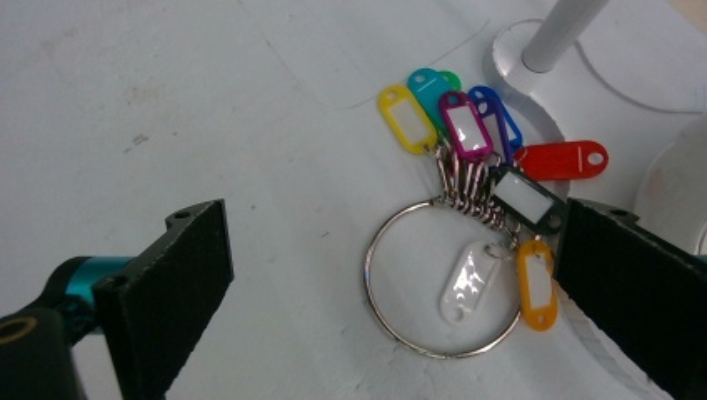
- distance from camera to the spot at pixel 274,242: 202 millimeters
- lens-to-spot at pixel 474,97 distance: 214 millimeters
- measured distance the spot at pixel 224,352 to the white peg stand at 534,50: 240 millimeters
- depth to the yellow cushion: No yellow cushion in view
